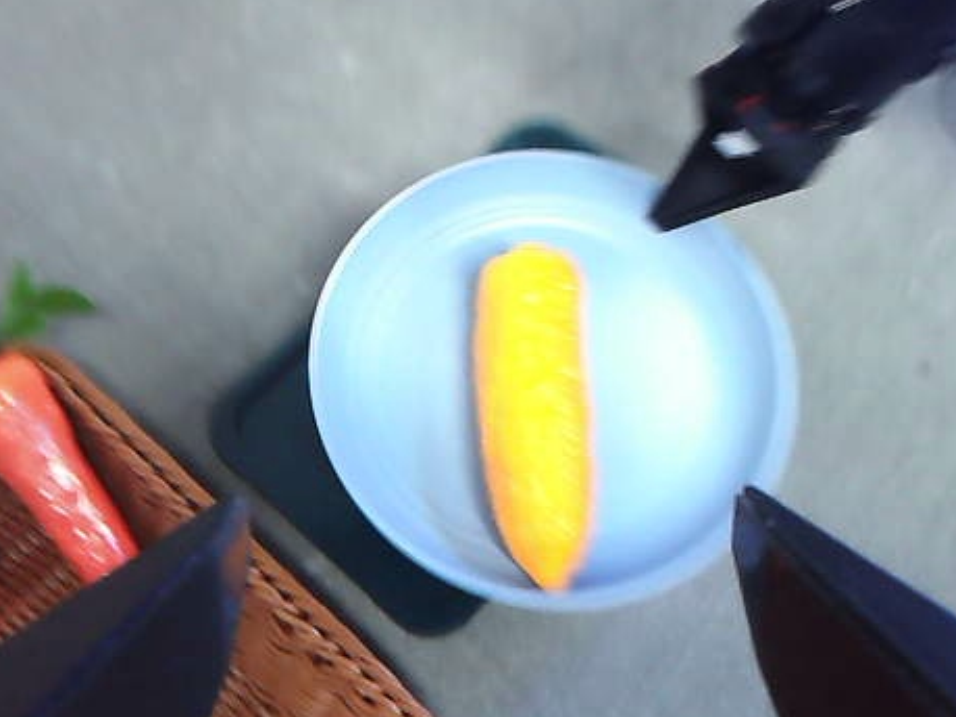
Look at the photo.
Carrying the brown wicker basket at pixel <315, 707> to the light-blue plate at pixel <688, 394> means a horizontal move to the right in the frame.
Which way the red-orange carrot moves to reach the light-blue plate at pixel <688, 394>, left or right in the image: right.
The vertical direction in the image that takes the gripper toward the brown wicker basket at pixel <315, 707> is down.
If the orange-yellow corn were picked up and set down at the brown wicker basket at pixel <315, 707>, it would have traveled across the image to the left.
The side of the image the flat black tray at pixel <282, 457> must move toward to reach the red-orange carrot is the left.
